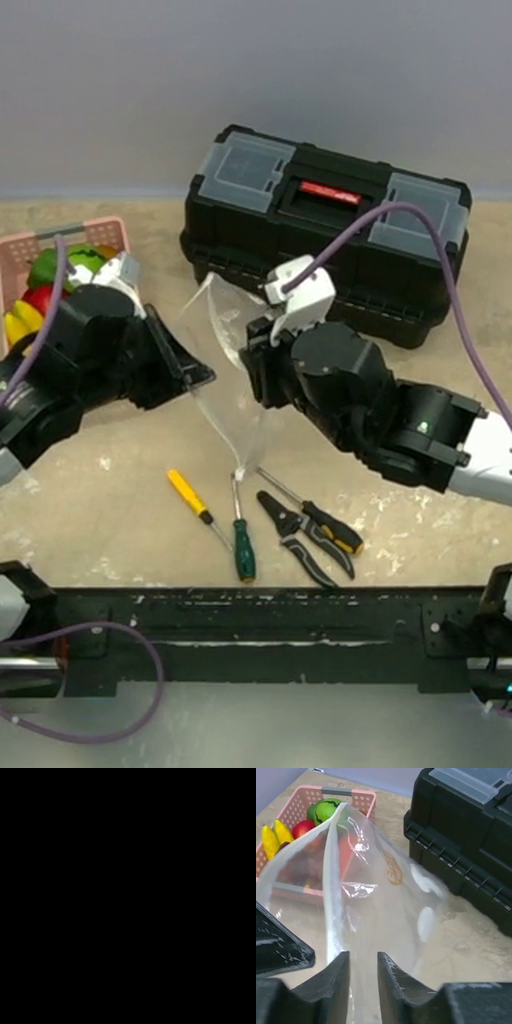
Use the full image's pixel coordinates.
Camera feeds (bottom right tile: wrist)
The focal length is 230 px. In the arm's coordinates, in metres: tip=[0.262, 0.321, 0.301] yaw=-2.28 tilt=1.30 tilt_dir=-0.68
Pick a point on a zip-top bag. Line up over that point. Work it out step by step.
Zip-top bag: pixel (393, 902)
Spot straight below the gripper: (384, 1011)
Error right in the image ≈ 0.030 m
Error up in the image ≈ 0.196 m
Image right, in the arm's axes = (cos(yaw), sin(yaw)) = (cos(-2.28), sin(-2.28)) = (-0.651, -0.759)
Image up, in the arm's axes = (-sin(yaw), cos(yaw)) = (0.759, -0.651)
Move = error right * image right + error up * image up = 0.030 * (-0.651, -0.759) + 0.196 * (0.759, -0.651) = (0.129, -0.150) m
New position = tip + move = (0.262, 0.321) + (0.129, -0.150) = (0.391, 0.171) m
Distance to move = sqrt(0.129^2 + (-0.150)^2) = 0.198 m
Lined up to begin with (within 0.02 m)? 0.198 >= 0.02, so no
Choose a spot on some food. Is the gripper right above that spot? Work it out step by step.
Food: pixel (320, 810)
Spot straight below the gripper: (384, 1011)
Error right in the image ≈ -0.108 m
Error up in the image ≈ 0.366 m
Image right, in the arm's axes = (cos(yaw), sin(yaw)) = (cos(-2.28), sin(-2.28)) = (-0.651, -0.759)
Image up, in the arm's axes = (-sin(yaw), cos(yaw)) = (0.759, -0.651)
Move = error right * image right + error up * image up = -0.108 * (-0.651, -0.759) + 0.366 * (0.759, -0.651) = (0.348, -0.156) m
New position = tip + move = (0.262, 0.321) + (0.348, -0.156) = (0.610, 0.165) m
Distance to move = sqrt(0.348^2 + (-0.156)^2) = 0.381 m
Lined up (within 0.02 m)? 0.381 >= 0.02, so no
